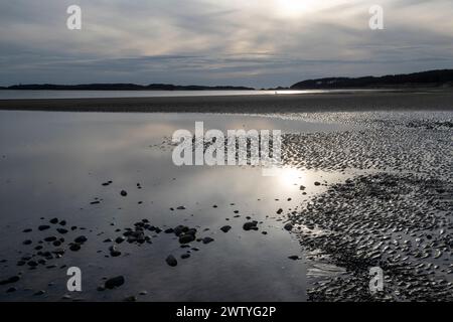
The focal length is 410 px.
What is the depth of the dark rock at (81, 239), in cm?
1116.8
